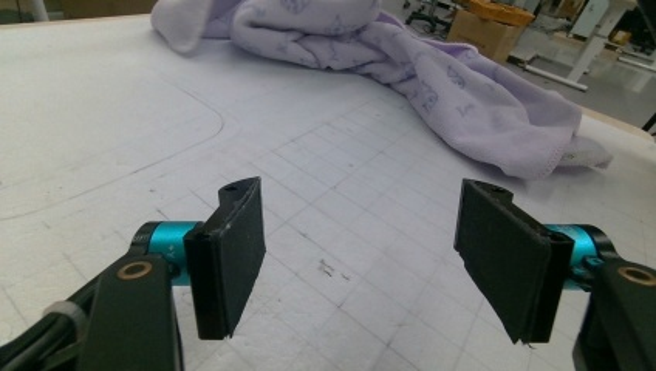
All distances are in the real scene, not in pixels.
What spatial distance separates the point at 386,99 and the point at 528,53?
3.53m

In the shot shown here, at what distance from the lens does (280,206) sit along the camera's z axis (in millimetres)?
178

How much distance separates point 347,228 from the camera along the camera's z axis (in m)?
0.17

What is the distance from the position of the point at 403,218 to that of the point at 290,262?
7.1 cm

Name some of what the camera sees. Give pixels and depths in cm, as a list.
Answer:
- towel (432, 70): 28.9 cm

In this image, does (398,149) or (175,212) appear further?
(398,149)

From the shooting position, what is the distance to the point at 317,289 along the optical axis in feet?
0.47

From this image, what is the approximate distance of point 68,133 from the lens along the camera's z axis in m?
0.19

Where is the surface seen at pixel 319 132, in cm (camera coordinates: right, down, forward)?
(-0.6, -3.9, 24.3)

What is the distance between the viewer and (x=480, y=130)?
0.26 meters

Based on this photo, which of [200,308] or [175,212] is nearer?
[200,308]

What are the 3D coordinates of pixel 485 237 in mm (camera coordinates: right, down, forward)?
(41, 14, 88)

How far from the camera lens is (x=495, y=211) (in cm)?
8.3

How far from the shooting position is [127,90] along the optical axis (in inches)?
9.44

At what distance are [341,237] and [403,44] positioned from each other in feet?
0.70

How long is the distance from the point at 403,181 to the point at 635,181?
0.706 ft

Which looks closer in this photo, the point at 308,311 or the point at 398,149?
the point at 308,311

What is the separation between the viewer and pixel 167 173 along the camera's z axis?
0.593 feet
